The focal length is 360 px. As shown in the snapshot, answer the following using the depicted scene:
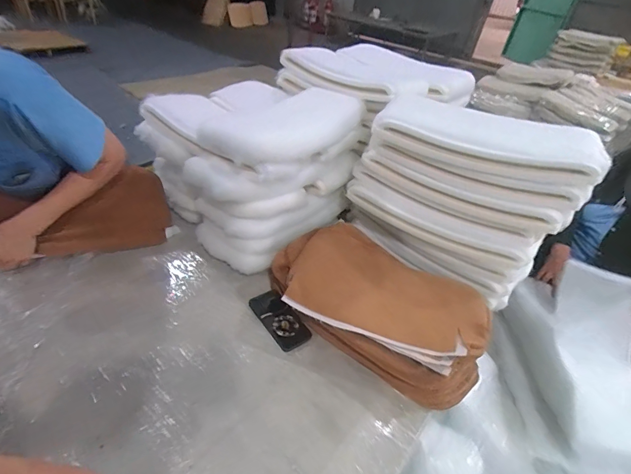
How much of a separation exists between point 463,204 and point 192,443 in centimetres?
76.1

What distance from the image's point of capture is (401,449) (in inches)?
26.91

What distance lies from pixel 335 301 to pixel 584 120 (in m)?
2.212

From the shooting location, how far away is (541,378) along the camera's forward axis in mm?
1163

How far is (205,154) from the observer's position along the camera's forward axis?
883 mm

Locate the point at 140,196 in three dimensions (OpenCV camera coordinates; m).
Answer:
(-0.467, -0.109, 0.935)

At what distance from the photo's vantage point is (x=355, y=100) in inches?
39.67

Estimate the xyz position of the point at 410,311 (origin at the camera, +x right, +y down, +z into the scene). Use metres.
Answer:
(0.210, 0.166, 0.831)

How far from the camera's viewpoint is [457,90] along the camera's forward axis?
117.8cm

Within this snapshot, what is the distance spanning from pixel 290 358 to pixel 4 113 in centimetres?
72.1

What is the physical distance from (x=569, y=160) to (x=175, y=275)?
893mm

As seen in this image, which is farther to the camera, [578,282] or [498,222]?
[578,282]

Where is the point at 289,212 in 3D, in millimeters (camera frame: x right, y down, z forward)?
(-70, -65, 953)

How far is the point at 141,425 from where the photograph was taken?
24.67 inches

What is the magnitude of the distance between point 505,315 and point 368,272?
64.6cm

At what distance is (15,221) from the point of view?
2.480ft

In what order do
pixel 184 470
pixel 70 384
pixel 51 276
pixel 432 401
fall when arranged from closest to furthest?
1. pixel 184 470
2. pixel 70 384
3. pixel 432 401
4. pixel 51 276

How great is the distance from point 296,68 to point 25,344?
1049 millimetres

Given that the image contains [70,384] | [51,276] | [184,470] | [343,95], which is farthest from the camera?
[343,95]

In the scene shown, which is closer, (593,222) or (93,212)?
(93,212)

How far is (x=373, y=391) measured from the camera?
2.511 feet

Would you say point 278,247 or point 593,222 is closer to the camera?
point 278,247

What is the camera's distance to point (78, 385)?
25.91 inches
